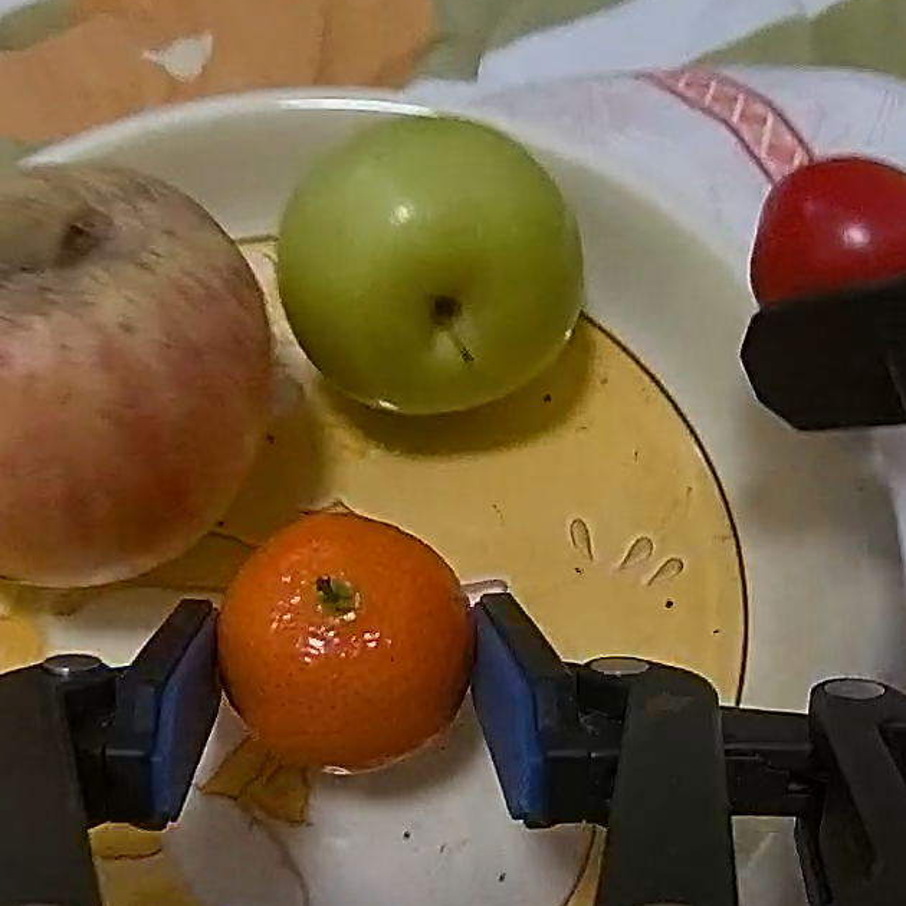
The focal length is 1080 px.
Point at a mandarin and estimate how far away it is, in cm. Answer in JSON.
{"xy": [344, 636], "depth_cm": 13.3}
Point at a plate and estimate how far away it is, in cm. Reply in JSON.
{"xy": [806, 547], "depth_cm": 16.7}
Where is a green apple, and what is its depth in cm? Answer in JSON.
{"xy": [430, 262], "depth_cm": 17.4}
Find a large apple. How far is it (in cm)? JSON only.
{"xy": [56, 377], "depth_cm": 14.2}
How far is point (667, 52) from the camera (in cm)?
52.9
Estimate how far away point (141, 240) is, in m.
0.159
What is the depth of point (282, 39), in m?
0.563
